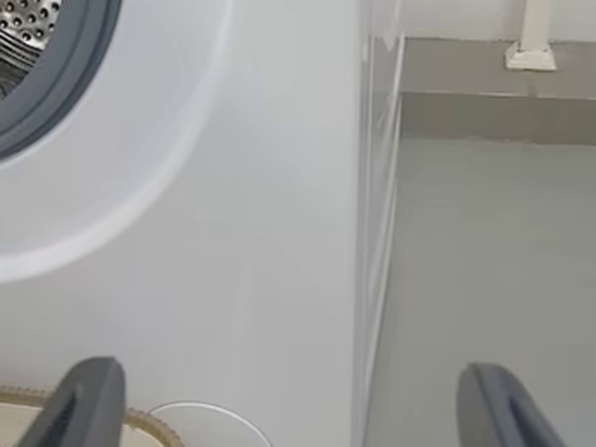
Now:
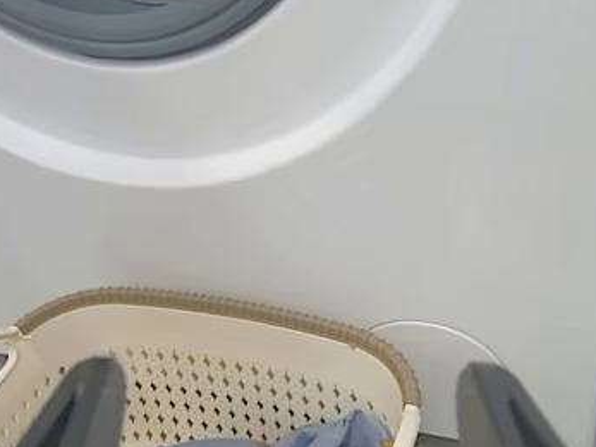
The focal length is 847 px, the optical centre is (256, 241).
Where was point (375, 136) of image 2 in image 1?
[143, 240]
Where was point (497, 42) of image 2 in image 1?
[236, 164]
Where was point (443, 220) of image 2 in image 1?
[205, 312]
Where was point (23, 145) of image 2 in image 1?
out of view
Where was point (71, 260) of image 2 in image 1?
out of view
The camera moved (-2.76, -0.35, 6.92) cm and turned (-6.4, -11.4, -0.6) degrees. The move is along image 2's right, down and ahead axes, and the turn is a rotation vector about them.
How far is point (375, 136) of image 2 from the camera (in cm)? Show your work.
Same point in image 1: (143, 240)
Lens distortion: small
Corrected for the turn = (143, 240) rotated by (6.4, 11.4, 0.6) degrees = (313, 145)
Parallax in x = 313 − 375 = -62 px
Pixels from centre = 313 − 256 = 57 px
Depth = (focal length × move right − pixels from centre × move ahead) ÷ parallax = (847 × (-2.76) − 57 × 6.92) ÷ (-62) = (-2337.72 − 394.44) ÷ (-62) = -2732.16 ÷ (-62) = 44.1 cm
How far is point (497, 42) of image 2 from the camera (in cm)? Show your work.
Same point in image 1: (236, 164)
Lens distortion: small
Corrected for the turn = (236, 164) rotated by (6.4, 11.4, 0.6) degrees = (409, 66)
Parallax in x = 409 − 497 = -88 px
Pixels from centre = 409 − 256 = 153 px
Depth = (focal length × move right − pixels from centre × move ahead) ÷ parallax = (847 × (-2.76) − 153 × 6.92) ÷ (-88) = (-2337.72 − 1058.76) ÷ (-88) = -3396.48 ÷ (-88) = 38.6 cm
